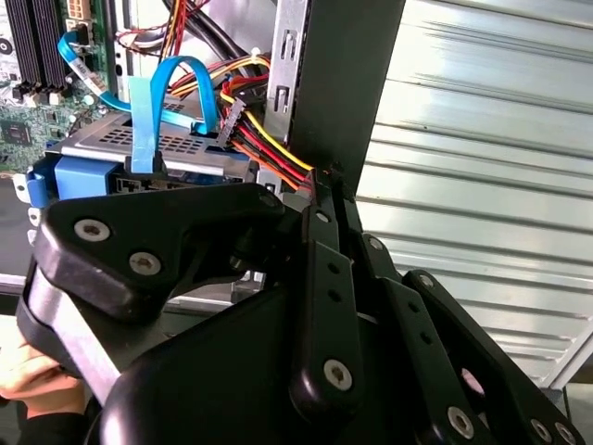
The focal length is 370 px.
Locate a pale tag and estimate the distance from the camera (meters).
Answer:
[79, 68], 0.251 meters

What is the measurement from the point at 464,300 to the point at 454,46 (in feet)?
0.961

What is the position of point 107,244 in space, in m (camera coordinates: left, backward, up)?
(0.036, -0.071, -0.005)

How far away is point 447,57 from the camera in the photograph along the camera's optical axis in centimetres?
30.6

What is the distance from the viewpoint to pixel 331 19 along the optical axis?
0.465 feet

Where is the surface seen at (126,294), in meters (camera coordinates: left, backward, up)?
(0.031, -0.066, -0.013)

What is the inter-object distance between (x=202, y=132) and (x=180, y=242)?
182mm

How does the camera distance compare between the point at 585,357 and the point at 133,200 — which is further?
the point at 585,357

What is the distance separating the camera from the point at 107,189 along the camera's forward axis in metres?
0.198

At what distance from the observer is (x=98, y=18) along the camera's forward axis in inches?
11.04

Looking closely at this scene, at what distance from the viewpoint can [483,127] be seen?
337mm

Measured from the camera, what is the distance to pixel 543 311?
17.87 inches

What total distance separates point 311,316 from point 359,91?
0.112m

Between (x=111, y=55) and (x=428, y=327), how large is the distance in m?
0.322

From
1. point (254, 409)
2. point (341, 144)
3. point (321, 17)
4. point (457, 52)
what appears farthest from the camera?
point (457, 52)

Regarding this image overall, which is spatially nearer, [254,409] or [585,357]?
[254,409]

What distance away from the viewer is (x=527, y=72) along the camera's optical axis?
311 mm

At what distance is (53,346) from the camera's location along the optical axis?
78 millimetres
